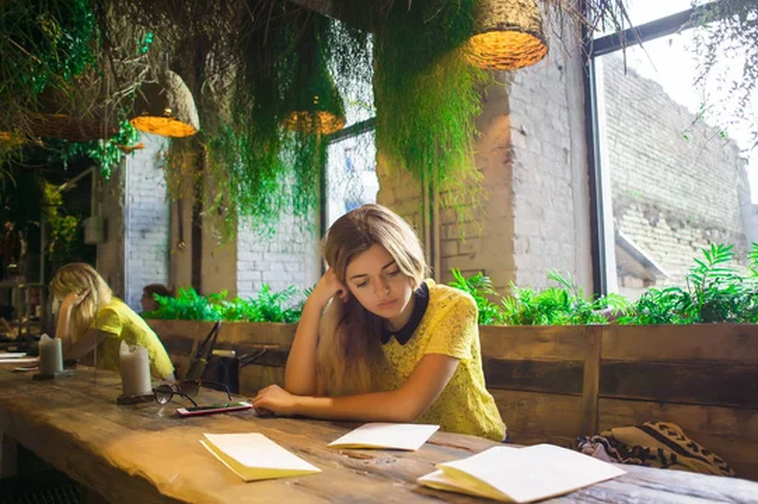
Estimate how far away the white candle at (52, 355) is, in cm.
242.2
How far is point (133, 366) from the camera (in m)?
1.712
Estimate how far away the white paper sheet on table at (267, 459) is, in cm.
96.0
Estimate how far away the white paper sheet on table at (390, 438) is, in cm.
113.0
